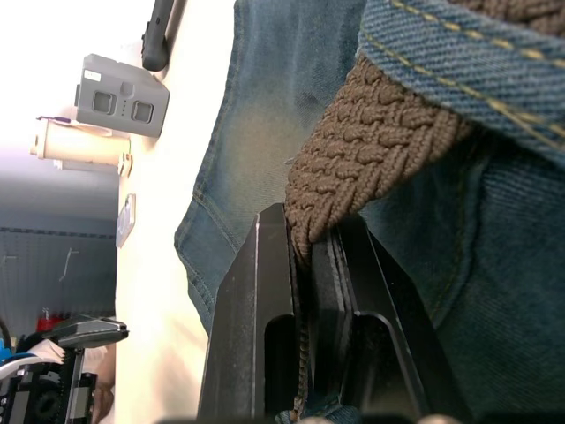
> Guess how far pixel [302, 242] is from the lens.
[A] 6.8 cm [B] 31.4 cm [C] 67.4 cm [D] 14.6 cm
[A]
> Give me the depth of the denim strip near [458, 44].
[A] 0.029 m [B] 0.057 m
[B]
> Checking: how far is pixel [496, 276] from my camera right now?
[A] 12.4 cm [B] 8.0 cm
[B]
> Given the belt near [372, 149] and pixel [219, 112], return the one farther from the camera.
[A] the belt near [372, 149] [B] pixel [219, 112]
[B]
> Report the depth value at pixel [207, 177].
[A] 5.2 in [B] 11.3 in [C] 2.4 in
[B]
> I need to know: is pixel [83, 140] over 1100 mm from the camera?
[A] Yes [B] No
[B]
